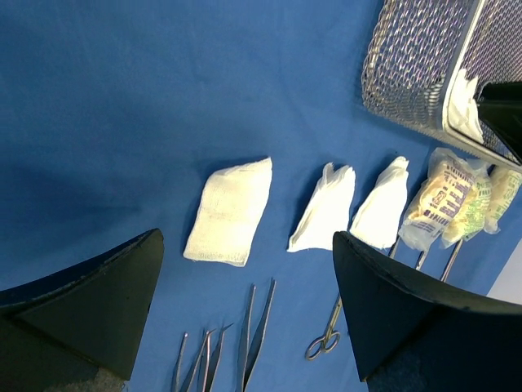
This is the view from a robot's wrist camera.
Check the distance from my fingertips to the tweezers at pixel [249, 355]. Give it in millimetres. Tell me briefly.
Right now, the tweezers at pixel [249, 355] is 169 millimetres from the gripper tips.
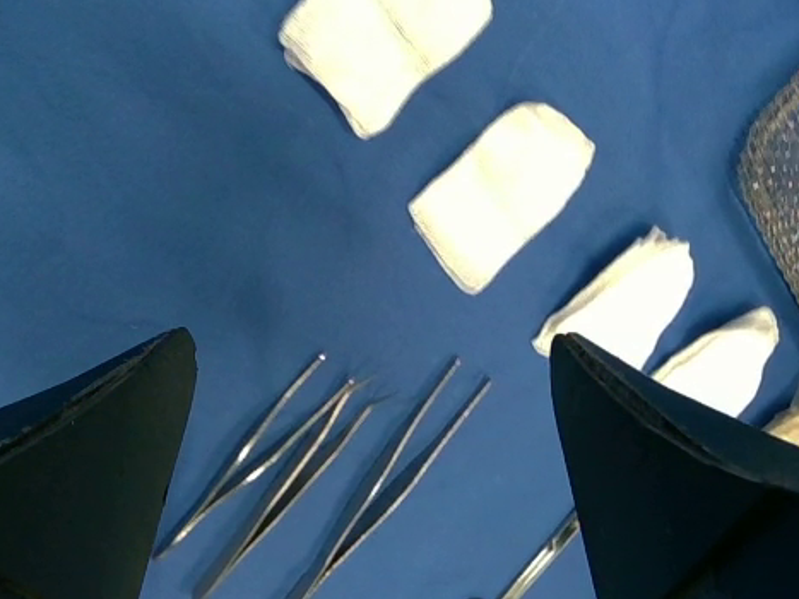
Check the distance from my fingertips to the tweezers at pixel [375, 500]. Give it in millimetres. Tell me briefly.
Right now, the tweezers at pixel [375, 500] is 159 millimetres from the gripper tips.
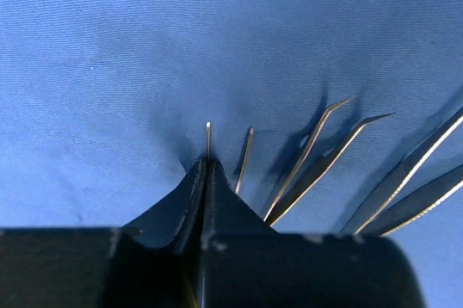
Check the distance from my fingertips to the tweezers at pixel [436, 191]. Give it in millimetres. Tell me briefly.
Right now, the tweezers at pixel [436, 191] is 90 millimetres from the gripper tips.
